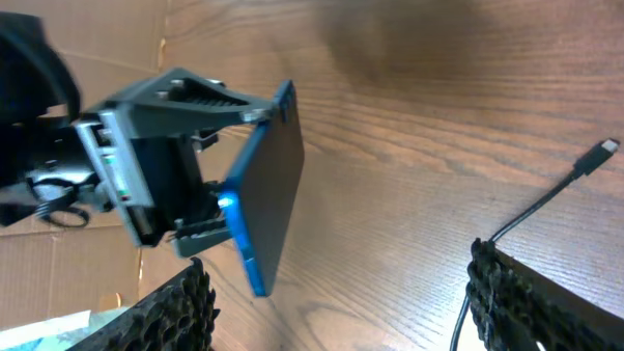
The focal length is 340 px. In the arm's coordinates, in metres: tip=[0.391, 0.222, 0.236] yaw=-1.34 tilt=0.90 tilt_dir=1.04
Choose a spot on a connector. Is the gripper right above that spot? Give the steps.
Connector: pixel (604, 149)
Spot straight below the gripper: (531, 238)
Error right in the image ≈ 0.054 m
Error up in the image ≈ 0.066 m
Image right, in the arm's axes = (cos(yaw), sin(yaw)) = (cos(-1.34), sin(-1.34)) = (0.229, -0.973)
Image up, in the arm's axes = (-sin(yaw), cos(yaw)) = (0.973, 0.229)
Move = error right × image right + error up × image up = 0.054 × (0.229, -0.973) + 0.066 × (0.973, 0.229) = (0.077, -0.037) m
Goal = tip + move = (0.391, 0.222) + (0.077, -0.037) = (0.468, 0.185) m
Length of the move = √(0.077² + (-0.037)²) = 0.085 m
Lined up (within 0.02 m)? 0.085 ≥ 0.02, so no
